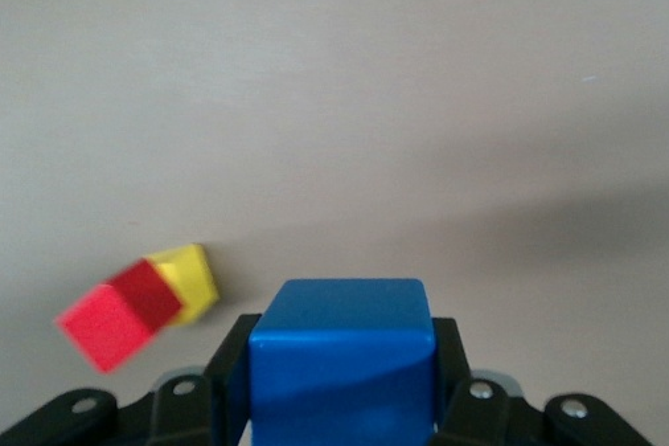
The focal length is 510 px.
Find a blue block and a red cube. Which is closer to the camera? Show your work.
Blue block: at (341, 348), depth ≈ 13.6 cm
Red cube: at (120, 315), depth ≈ 32.4 cm
Depths: 13.6 < 32.4
Closer: blue block
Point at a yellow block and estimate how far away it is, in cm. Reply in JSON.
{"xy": [183, 266], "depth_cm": 39.5}
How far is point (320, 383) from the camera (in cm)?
13.5
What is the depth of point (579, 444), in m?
0.096
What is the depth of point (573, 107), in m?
0.383
